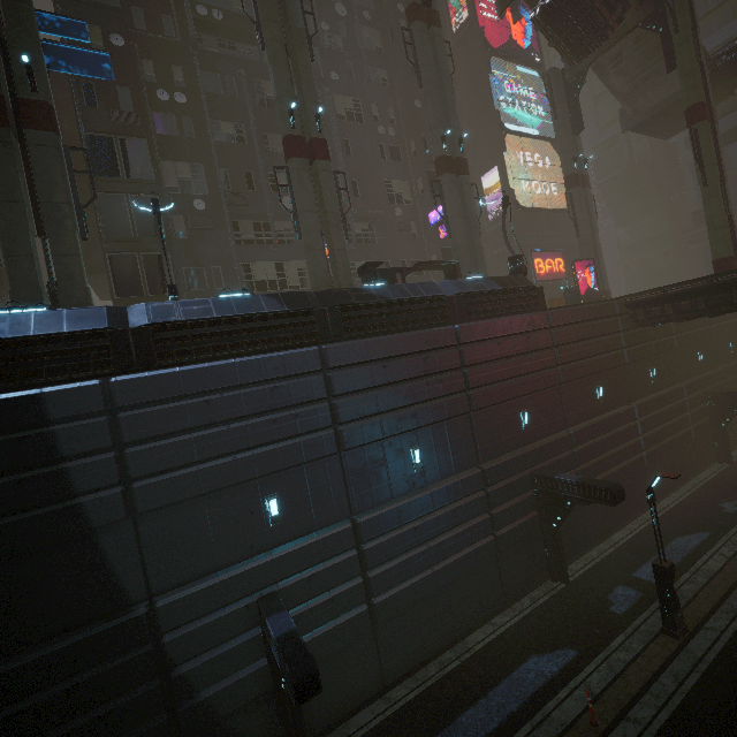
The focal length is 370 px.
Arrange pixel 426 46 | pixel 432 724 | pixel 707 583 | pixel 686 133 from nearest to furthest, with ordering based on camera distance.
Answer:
pixel 432 724
pixel 707 583
pixel 426 46
pixel 686 133

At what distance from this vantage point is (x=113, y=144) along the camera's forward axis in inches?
731

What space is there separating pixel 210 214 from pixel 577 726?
2691 cm

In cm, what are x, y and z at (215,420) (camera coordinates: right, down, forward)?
(-440, 151, 1062)

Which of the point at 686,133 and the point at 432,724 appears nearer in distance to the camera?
the point at 432,724

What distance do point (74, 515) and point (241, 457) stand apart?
4013 mm

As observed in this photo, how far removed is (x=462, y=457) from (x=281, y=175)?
2095cm

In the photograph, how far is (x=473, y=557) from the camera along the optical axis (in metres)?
14.6

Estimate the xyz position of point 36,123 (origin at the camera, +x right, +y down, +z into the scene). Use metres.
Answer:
(-11.47, -8.45, 12.73)

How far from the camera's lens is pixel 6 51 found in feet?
42.4

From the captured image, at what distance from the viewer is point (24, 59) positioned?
12328mm

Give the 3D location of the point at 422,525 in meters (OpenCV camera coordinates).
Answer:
(1.98, 5.80, 13.59)

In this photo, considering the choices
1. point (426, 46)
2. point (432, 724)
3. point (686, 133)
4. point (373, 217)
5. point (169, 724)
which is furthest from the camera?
point (686, 133)

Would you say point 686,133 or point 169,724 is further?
point 686,133

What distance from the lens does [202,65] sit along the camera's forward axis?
73.0 ft

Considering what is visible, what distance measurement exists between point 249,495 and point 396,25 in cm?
3441

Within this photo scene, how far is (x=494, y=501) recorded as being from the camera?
1535cm

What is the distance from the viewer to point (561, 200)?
36094 millimetres

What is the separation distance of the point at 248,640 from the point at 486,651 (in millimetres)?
8587

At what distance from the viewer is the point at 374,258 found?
2684 cm

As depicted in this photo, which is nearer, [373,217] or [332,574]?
[332,574]

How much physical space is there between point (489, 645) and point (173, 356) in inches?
590

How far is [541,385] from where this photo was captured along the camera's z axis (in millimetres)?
17328
